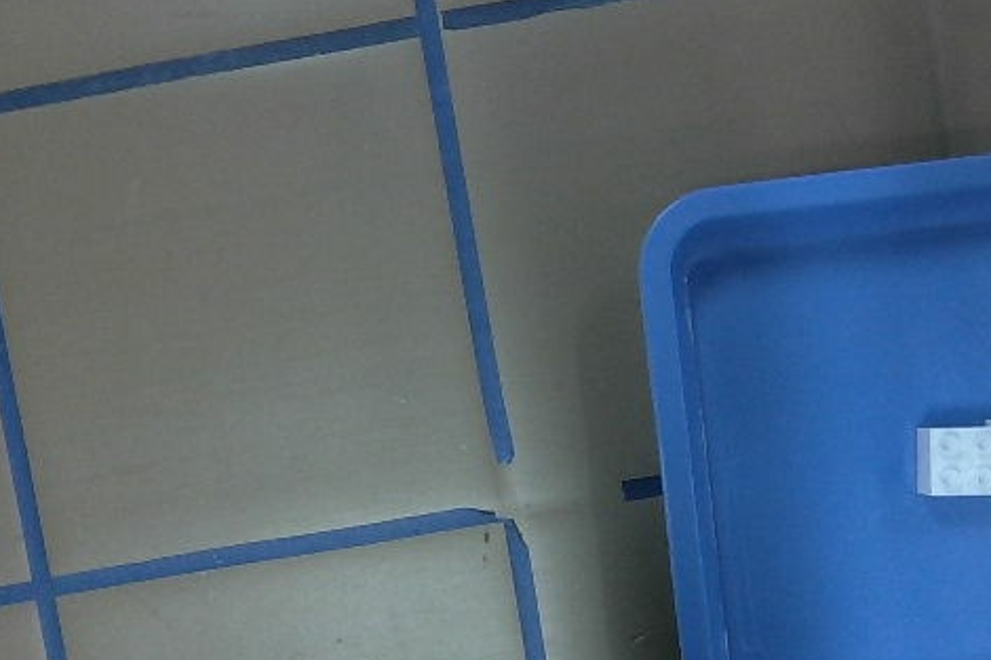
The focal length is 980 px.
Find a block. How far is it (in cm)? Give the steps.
Pixel: (958, 458)
Endpoints: (958, 426), (958, 494)
Apparent size = 494 - 426 = 68 px
Real size ~ 3.2 cm
Distance = focal length * real size / apparent size = 980 * 3.2 / 68 = 46.1 cm
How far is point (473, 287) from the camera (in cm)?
48.0
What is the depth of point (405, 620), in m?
0.489
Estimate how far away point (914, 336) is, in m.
0.475
